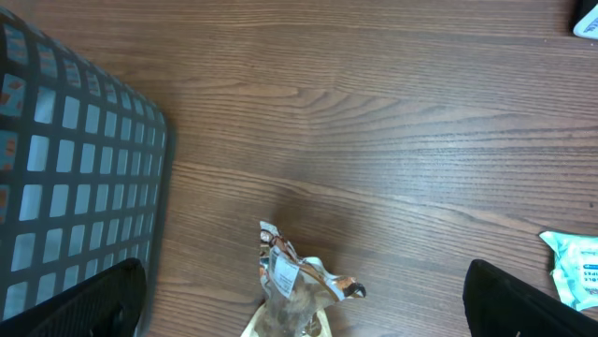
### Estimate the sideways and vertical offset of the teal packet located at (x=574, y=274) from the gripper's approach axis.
right 30.3 cm, down 17.8 cm

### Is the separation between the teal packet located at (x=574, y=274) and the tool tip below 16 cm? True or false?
false

